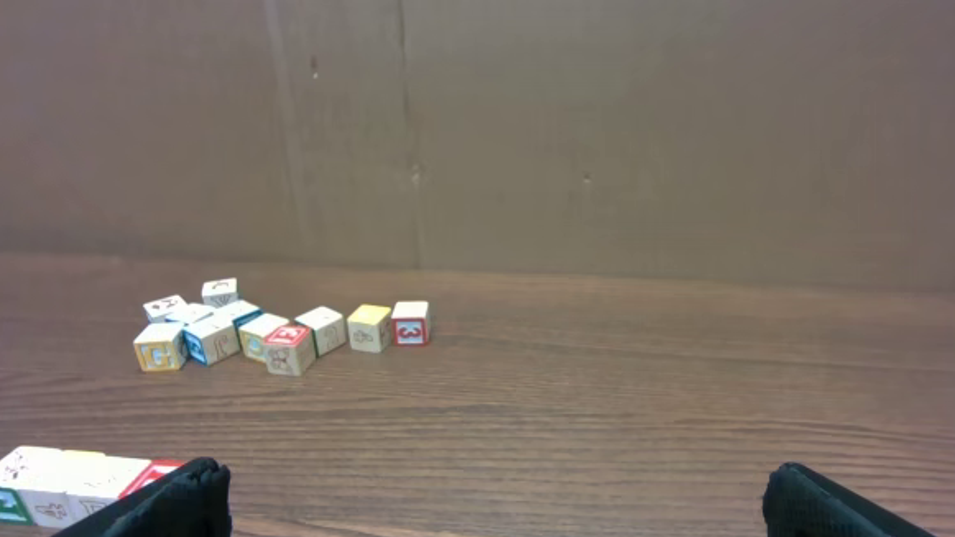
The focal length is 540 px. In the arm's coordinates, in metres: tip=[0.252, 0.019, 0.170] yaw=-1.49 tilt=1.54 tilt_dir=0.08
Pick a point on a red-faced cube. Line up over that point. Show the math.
Red-faced cube: pixel (288, 344)
Going straight down, the gripper lands: below the picture
Error right in the picture ~ -0.181 m
Error up in the picture ~ 0.297 m
Picture right, in the arm's axes = (cos(yaw), sin(yaw)) = (cos(-1.49), sin(-1.49)) = (0.081, -0.997)
Picture up, in the arm's axes = (-sin(yaw), cos(yaw)) = (0.997, 0.081)
Move = error right * picture right + error up * picture up = -0.181 * (0.081, -0.997) + 0.297 * (0.997, 0.081) = (0.281, 0.205) m
Goal = tip + move = (0.252, 0.019) + (0.281, 0.205) = (0.533, 0.224) m
Distance to move = sqrt(0.281**2 + 0.205**2) = 0.348 m
Already lined up (within 0.02 m)? 0.348 >= 0.02, so no
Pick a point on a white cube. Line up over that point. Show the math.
White cube: pixel (324, 319)
Going straight down, the gripper lands: below the picture
Error right in the picture ~ -0.165 m
Error up in the picture ~ 0.339 m
Picture right, in the arm's axes = (cos(yaw), sin(yaw)) = (cos(-1.49), sin(-1.49)) = (0.081, -0.997)
Picture up, in the arm's axes = (-sin(yaw), cos(yaw)) = (0.997, 0.081)
Move = error right * picture right + error up * picture up = -0.165 * (0.081, -0.997) + 0.339 * (0.997, 0.081) = (0.325, 0.192) m
Goal = tip + move = (0.252, 0.019) + (0.325, 0.192) = (0.577, 0.211) m
Distance to move = sqrt(0.325**2 + 0.192**2) = 0.377 m
Already lined up (within 0.02 m)? 0.377 >= 0.02, so no
